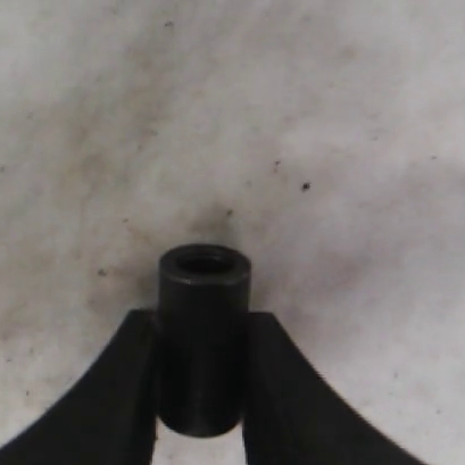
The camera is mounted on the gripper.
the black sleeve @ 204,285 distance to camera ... 3.9 inches.
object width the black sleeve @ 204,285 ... 0.6 inches.
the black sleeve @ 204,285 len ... 1.4 inches.
